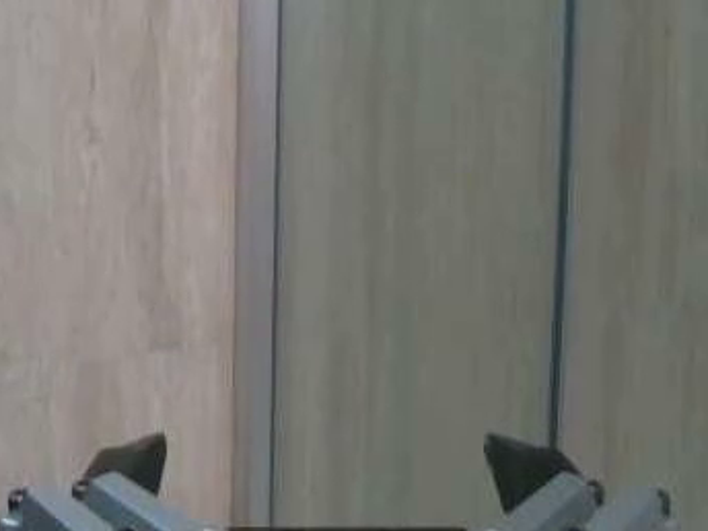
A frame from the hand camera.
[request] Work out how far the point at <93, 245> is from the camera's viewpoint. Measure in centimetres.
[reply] 62.5 centimetres
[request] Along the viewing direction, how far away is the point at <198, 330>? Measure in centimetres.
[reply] 68.4 centimetres
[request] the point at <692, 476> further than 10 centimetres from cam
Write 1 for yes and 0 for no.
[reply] 1
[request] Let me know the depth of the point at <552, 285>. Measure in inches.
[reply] 15.2 inches
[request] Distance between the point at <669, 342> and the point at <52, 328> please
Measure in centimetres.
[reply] 51.2 centimetres
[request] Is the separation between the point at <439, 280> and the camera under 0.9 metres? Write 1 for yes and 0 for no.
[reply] 1
